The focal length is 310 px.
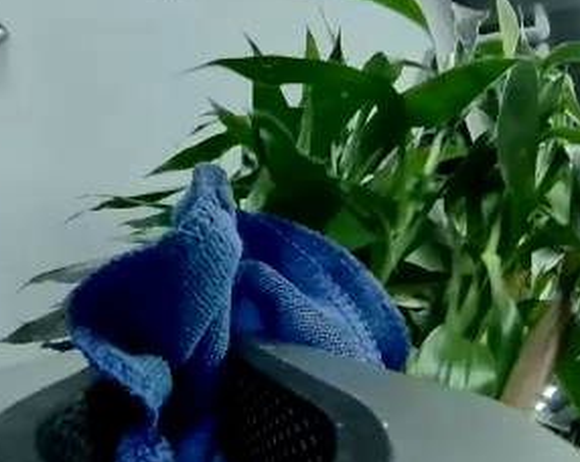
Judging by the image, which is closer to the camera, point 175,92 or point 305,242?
point 305,242

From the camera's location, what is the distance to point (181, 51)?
49.7 centimetres

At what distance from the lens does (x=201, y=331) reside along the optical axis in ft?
0.29

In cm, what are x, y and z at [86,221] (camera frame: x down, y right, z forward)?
(-0.6, -34.5, 44.9)

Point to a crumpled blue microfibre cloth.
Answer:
(213, 286)

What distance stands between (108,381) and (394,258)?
24.7 cm

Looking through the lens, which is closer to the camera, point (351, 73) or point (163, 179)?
point (351, 73)

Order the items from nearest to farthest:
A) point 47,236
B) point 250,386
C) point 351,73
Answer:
1. point 250,386
2. point 351,73
3. point 47,236

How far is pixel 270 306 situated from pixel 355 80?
0.19 metres

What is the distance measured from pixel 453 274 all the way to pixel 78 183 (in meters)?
0.53

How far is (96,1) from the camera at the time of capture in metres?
0.37

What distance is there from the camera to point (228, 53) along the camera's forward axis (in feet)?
1.84

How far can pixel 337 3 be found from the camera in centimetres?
75.1

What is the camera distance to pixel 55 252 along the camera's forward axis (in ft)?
1.39

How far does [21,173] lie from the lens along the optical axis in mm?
360

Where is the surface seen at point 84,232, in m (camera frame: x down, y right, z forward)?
(0.012, -0.349, 0.450)

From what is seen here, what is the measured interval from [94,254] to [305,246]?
49.0cm

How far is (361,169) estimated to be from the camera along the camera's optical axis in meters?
0.31

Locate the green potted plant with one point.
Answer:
[499, 195]
